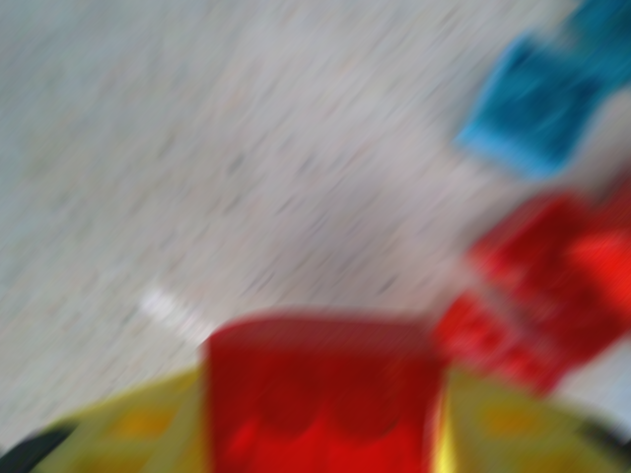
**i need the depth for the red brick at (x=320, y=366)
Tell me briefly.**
7.1 centimetres or so.

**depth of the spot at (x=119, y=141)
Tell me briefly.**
About 14.9 centimetres.

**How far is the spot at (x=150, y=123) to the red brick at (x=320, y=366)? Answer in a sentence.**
My estimate is 12.1 centimetres.

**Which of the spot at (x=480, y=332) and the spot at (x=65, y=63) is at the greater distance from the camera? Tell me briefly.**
The spot at (x=65, y=63), by depth.

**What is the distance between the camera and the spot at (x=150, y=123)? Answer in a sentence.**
The depth is 14.7 centimetres.

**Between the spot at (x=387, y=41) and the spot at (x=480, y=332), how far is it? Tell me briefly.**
Around 10.5 centimetres.

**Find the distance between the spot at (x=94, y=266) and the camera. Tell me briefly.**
About 15.4 centimetres.

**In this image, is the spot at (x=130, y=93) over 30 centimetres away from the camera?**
Nope

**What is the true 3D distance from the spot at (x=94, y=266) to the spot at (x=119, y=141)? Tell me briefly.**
5.1 centimetres

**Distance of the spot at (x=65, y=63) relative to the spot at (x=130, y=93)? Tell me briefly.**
roughly 2.9 centimetres

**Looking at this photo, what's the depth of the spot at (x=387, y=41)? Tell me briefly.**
13.7 centimetres, roughly.

